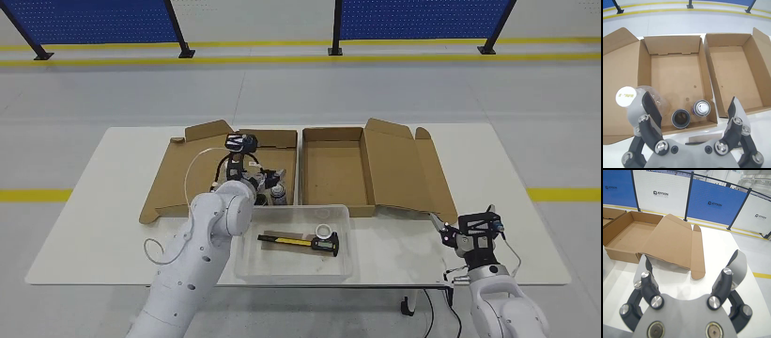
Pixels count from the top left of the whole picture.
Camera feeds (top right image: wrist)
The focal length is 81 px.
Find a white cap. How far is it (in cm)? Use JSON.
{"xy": [626, 98], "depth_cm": 10.8}
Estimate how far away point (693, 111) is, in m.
0.239
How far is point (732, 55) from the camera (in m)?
0.368
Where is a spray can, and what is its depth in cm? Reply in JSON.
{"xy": [701, 107], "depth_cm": 18.4}
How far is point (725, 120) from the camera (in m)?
0.292
